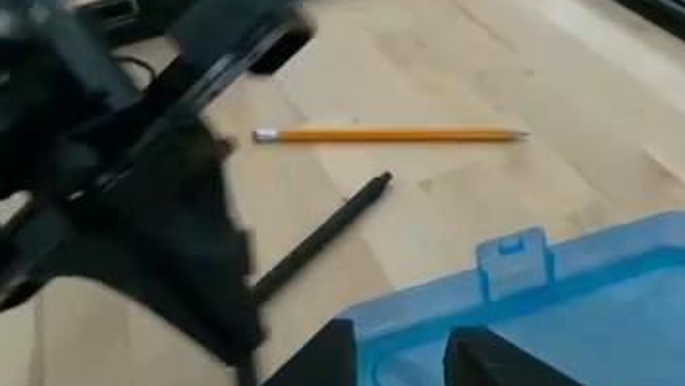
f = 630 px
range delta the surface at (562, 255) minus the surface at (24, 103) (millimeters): 141
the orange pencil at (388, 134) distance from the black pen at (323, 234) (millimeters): 103
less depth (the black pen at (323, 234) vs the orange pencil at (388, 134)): black pen
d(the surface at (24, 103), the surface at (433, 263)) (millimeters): 223
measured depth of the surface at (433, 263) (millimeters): 345
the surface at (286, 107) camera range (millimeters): 480
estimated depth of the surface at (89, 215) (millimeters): 214
